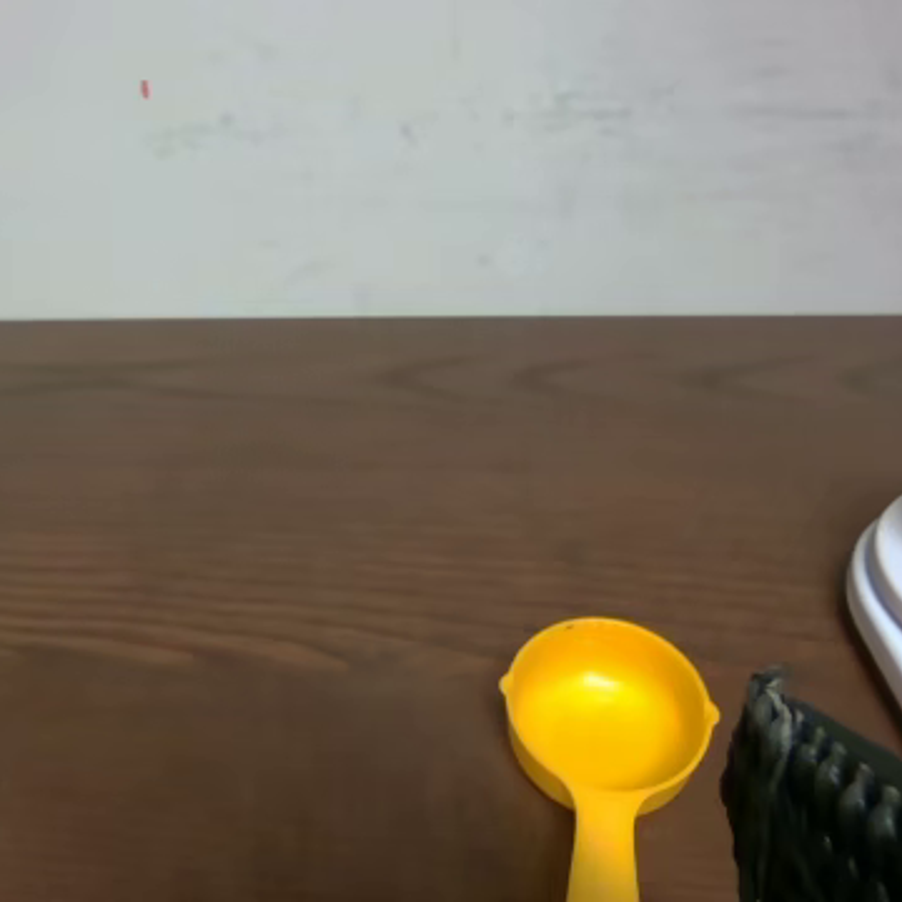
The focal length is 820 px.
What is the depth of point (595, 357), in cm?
53.9
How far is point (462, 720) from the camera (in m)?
0.296
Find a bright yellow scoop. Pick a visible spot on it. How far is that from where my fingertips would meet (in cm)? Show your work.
Where the fingertips would meet: at (351, 739), depth ≈ 9.5 cm
Bright yellow scoop: at (612, 712), depth ≈ 28.0 cm
Ahead = object depth − fingertip depth = 28.0 − 9.5 = 18.5 cm
Right of the fingertips ≈ 8.8 cm
Down from the fingertips ≈ 5.6 cm
Straight-line distance = √(ahead² + right² + down²) = √(18.5² + 8.8² + 5.6²) = 21.2 cm
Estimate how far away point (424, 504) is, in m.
0.408
